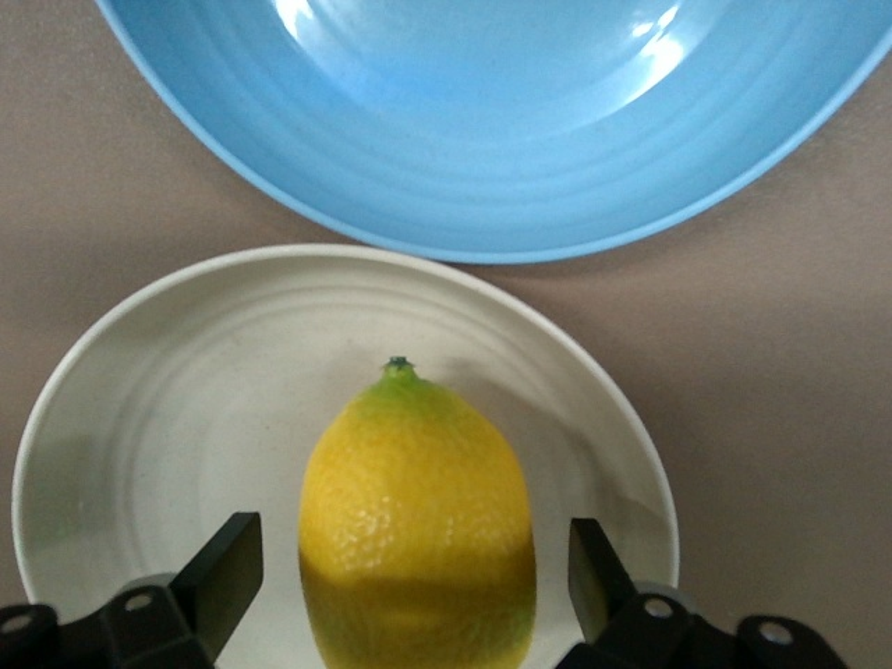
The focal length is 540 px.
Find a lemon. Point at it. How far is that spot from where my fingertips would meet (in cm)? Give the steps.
Where the fingertips would meet: at (416, 544), depth: about 16.4 cm
Lemon: at (416, 528), depth: about 11.3 cm
Forward = object depth - fingertip depth = 11.3 - 16.4 = -5.1 cm
Right of the fingertips: about 0.3 cm
Down from the fingertips: about -2.3 cm
Total distance = sqrt(forward^2 + right^2 + down^2) = sqrt((-5.1)^2 + 0.3^2 + (-2.3)^2) = 5.6 cm
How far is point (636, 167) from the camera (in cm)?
13.5
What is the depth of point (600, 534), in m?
0.14
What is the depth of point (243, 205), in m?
0.16
